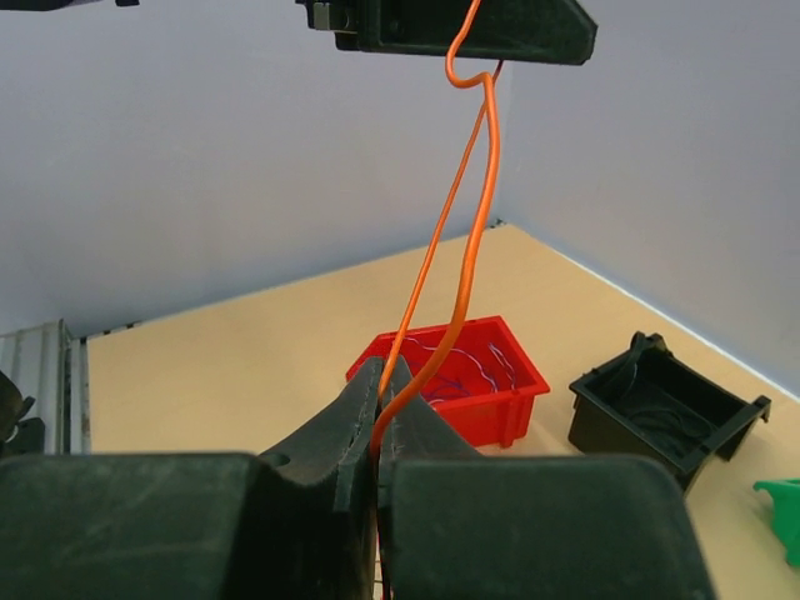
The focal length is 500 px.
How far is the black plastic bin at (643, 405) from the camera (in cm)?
50.0
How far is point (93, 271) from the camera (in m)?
0.653
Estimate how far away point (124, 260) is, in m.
0.665
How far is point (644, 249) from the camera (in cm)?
68.4
